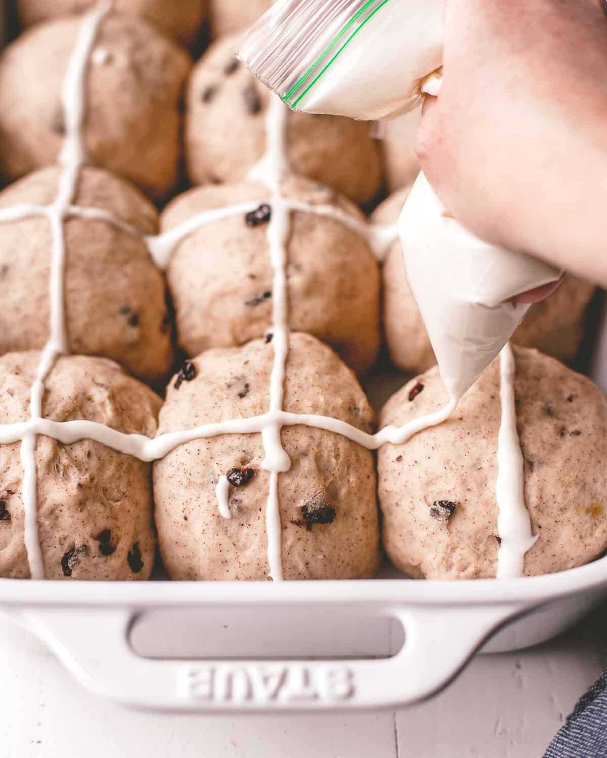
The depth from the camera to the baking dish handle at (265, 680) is 0.313 m.
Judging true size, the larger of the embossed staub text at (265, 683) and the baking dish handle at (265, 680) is the baking dish handle.
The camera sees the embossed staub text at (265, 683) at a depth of 0.312 m.
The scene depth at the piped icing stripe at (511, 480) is 0.356 m.
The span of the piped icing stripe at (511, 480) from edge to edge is 0.009 m.
